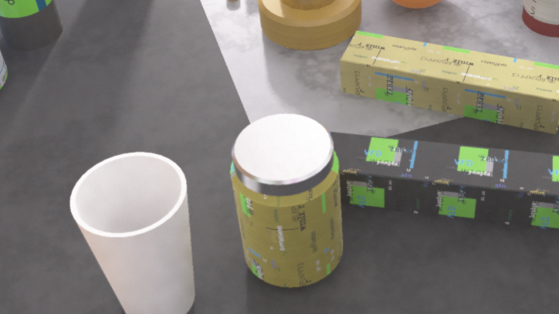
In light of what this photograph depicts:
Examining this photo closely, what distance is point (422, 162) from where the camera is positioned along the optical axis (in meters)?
0.672

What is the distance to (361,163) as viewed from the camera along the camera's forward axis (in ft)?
2.219

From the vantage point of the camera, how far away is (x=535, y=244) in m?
0.654

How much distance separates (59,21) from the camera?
0.895 metres

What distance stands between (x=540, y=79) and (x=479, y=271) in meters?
0.187

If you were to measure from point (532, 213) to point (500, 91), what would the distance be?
0.121 meters

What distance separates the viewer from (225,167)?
742 mm

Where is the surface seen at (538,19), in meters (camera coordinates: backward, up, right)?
(-0.827, 0.130, 0.246)

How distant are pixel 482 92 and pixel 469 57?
0.041 m

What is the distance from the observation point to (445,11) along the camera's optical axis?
2.872 ft

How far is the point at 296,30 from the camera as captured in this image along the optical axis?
32.60 inches

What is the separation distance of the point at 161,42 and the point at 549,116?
0.382m

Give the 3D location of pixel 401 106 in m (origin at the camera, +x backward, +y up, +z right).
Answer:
(-0.778, 0.045, 0.108)

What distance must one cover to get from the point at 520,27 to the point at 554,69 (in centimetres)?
11.9

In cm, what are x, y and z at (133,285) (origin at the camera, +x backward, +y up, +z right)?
(-58.8, -8.6, -9.7)

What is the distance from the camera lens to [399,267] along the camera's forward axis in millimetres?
650

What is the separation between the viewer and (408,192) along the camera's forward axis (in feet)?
2.201

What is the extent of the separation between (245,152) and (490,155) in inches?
7.98
